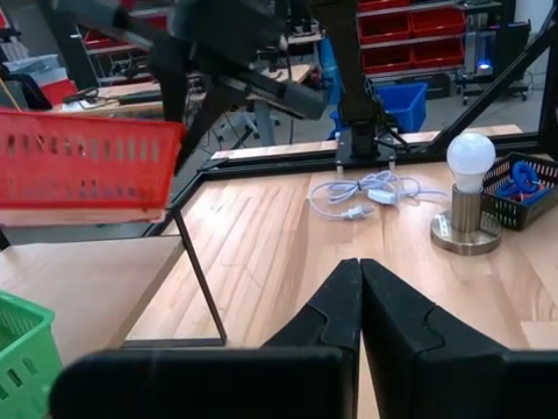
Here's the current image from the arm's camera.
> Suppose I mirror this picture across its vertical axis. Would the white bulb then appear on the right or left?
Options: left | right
left
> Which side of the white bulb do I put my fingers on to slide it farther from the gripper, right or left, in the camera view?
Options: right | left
left
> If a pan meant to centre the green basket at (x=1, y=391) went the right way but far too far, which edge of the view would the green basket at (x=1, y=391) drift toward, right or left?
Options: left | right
right
